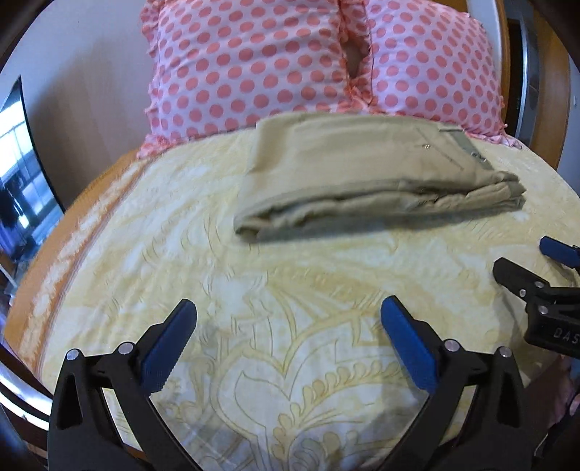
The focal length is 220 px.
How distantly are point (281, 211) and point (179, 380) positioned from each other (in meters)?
0.13

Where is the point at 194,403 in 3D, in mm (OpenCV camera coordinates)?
(-50, 88, 86)

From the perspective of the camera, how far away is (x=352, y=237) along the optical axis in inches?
6.28

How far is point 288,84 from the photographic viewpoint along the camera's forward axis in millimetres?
336

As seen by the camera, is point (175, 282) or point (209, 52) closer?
point (175, 282)

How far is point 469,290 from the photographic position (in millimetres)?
112

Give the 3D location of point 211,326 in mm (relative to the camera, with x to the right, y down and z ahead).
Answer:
(-47, 54, 121)

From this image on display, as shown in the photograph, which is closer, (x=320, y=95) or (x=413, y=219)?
(x=413, y=219)

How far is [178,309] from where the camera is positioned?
9.7 cm

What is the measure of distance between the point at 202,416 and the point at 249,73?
1.516ft

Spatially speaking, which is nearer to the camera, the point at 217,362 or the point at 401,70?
the point at 217,362

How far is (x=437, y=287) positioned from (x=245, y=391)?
13.0 centimetres

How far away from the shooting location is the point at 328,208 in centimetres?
15.3

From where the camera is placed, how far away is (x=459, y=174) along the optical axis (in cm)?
15.2

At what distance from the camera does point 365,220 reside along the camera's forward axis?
170 millimetres

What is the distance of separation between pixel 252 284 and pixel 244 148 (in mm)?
233

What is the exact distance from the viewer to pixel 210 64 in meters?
0.31
